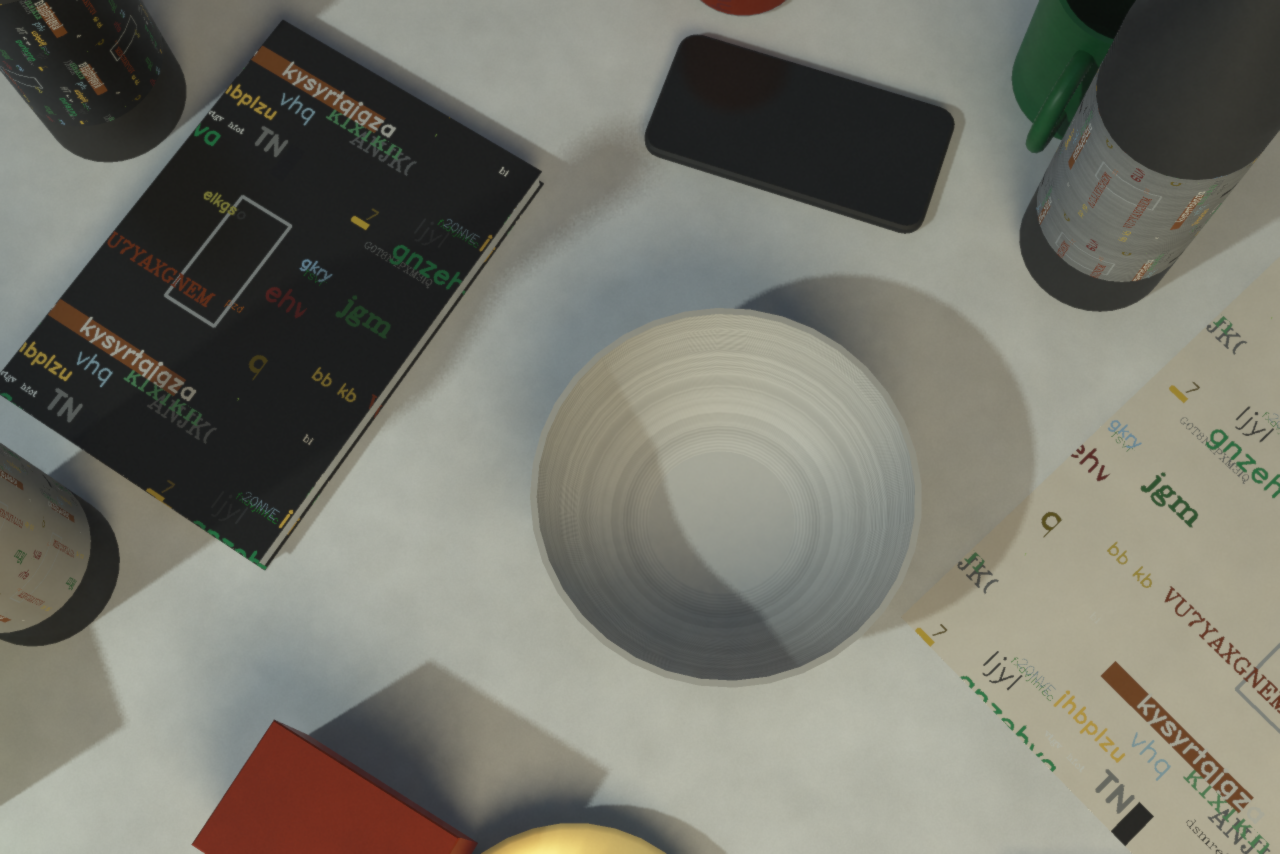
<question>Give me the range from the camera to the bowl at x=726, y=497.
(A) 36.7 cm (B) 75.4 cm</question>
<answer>B</answer>
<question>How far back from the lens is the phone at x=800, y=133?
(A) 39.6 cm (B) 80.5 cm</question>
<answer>B</answer>
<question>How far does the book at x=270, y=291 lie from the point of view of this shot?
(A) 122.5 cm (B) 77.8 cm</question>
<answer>B</answer>
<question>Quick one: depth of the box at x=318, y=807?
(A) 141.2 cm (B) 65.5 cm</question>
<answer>B</answer>
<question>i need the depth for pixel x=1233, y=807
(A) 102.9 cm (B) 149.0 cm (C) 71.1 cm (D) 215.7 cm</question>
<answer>C</answer>
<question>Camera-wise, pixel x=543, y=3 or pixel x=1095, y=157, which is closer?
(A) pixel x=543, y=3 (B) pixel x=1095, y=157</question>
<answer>B</answer>
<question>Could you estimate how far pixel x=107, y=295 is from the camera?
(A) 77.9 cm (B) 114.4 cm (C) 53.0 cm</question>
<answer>A</answer>
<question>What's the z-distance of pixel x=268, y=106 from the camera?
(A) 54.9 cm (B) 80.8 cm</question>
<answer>B</answer>
